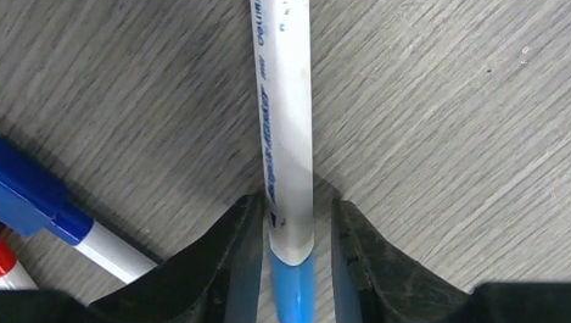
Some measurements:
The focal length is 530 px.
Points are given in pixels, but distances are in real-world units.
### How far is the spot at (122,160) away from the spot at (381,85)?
7.1 cm.

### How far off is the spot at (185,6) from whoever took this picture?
12.0 cm.

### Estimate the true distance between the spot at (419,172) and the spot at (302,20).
6.0 cm.

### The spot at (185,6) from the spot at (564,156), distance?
11.0 cm.

